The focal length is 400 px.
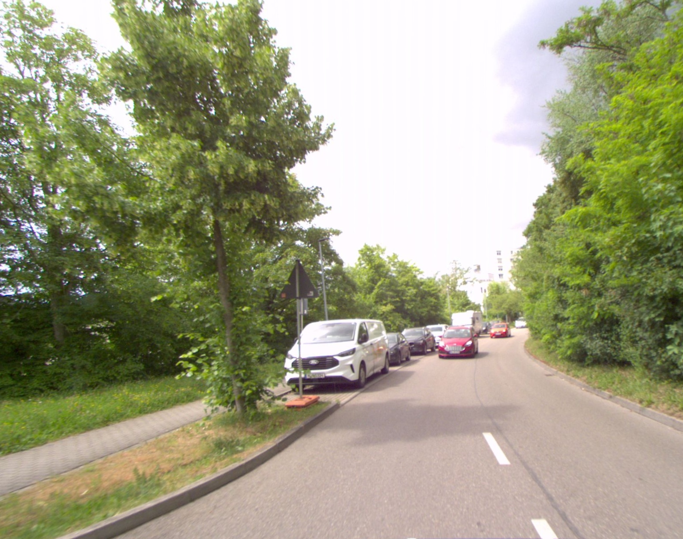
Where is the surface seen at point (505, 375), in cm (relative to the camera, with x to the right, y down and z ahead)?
(585, 368, 1310)

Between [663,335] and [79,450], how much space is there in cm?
985

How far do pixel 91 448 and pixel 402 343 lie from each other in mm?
12617

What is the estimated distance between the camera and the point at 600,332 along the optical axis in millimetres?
8689

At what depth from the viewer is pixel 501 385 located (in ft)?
35.7

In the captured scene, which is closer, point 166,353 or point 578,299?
point 578,299

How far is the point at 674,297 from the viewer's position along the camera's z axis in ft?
17.3

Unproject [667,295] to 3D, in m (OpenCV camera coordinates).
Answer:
(4.94, 0.33, 5.36)

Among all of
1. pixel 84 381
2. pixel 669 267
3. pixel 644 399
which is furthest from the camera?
pixel 84 381

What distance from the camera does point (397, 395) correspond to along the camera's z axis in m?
10.1

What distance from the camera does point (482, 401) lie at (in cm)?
881

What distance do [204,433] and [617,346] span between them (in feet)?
28.5

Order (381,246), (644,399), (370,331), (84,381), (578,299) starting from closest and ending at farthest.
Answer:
(644,399) → (578,299) → (370,331) → (84,381) → (381,246)

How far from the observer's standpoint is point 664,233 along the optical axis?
5.21 meters

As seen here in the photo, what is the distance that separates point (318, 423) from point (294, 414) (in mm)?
919

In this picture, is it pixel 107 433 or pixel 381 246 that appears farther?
pixel 381 246

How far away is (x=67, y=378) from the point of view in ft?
43.8

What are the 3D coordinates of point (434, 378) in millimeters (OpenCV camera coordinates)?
(3274, 3728, 13229)

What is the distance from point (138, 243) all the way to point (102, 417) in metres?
3.77

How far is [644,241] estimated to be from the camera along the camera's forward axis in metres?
5.98

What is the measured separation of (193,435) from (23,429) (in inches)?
115

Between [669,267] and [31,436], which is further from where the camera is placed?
[31,436]

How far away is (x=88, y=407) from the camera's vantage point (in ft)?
31.3
